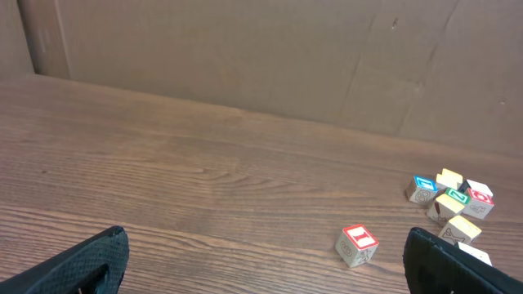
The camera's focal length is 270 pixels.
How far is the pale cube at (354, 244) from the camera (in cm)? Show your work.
Physical size ~ 4.3 cm
Endpoints: (342, 232), (369, 259)
Size in pixels = sqrt((369 - 342)**2 + (259 - 232)**2) = 38 px
Depth = focal length * physical size / size in pixels = 270 * 4.3 / 38 = 30.6 cm
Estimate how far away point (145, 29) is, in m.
0.562
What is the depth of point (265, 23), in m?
0.535
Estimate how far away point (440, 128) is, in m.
0.616
